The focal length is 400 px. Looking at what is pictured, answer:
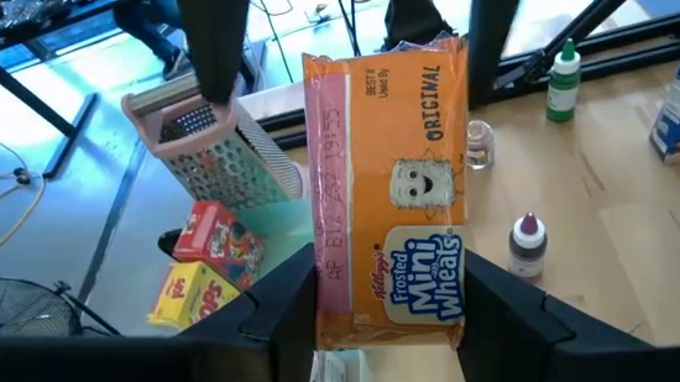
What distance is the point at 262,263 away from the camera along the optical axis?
56.8cm

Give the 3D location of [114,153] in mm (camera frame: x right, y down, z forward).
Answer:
(-1399, -230, 2479)

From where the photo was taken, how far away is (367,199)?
88mm

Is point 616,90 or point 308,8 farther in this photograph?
point 308,8

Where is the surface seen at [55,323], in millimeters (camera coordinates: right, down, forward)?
(-1041, 483, 1456)

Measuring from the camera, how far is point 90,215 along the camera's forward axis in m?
2.19

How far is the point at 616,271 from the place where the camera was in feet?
1.36

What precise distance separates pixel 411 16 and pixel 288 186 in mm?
276

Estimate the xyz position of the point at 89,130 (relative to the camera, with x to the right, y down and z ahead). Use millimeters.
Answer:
(-1729, -418, 2758)

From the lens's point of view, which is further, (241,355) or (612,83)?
(612,83)

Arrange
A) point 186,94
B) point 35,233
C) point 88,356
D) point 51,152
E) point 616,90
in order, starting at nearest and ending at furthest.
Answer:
point 88,356 → point 186,94 → point 616,90 → point 35,233 → point 51,152

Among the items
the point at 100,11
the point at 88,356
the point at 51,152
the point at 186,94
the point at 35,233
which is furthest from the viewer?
the point at 51,152

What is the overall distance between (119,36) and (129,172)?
1872mm

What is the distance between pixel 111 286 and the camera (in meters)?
1.81

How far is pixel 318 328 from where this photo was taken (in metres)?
0.09

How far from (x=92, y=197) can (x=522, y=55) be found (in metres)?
2.40

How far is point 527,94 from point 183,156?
490 millimetres

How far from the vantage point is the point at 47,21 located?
1870 millimetres

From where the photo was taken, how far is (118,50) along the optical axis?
131.38 inches

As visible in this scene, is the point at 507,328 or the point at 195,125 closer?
the point at 507,328

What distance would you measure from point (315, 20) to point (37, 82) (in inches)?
102.44

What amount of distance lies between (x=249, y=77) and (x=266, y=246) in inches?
77.78

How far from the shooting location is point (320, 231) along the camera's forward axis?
90 mm
